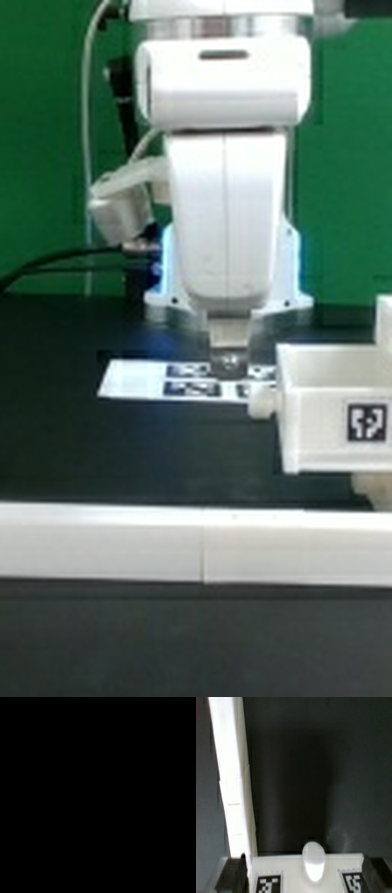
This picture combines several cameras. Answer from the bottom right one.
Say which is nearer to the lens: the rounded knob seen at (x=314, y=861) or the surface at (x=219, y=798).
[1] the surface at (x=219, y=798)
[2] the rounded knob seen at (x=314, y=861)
[2] the rounded knob seen at (x=314, y=861)
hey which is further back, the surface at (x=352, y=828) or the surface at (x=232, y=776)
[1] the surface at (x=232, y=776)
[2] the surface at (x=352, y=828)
[2] the surface at (x=352, y=828)
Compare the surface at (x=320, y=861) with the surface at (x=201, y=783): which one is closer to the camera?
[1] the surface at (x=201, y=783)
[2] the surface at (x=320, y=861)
[2] the surface at (x=320, y=861)
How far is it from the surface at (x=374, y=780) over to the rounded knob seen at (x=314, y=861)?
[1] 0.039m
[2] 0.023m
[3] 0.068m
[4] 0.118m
[4] 0.118m
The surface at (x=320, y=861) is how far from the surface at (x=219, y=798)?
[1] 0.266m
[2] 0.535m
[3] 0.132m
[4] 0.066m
[3] 0.132m
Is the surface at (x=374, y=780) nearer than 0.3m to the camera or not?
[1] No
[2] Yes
[2] Yes
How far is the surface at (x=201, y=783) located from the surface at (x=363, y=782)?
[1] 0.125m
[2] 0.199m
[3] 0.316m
[2] 0.199m
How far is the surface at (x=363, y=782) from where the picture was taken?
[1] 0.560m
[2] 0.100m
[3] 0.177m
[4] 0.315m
[3] 0.177m
